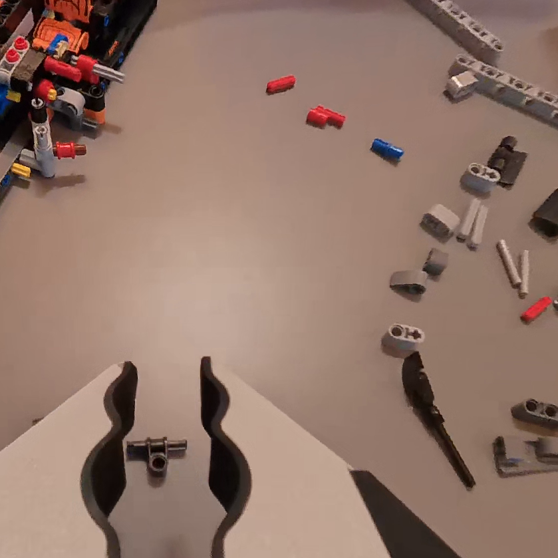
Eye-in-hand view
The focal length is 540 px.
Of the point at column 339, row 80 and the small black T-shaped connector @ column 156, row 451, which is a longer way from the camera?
point at column 339, row 80

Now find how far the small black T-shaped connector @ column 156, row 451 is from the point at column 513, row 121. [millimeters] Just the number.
262

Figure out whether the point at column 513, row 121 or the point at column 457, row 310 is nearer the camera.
point at column 457, row 310

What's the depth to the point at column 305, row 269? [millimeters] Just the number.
263

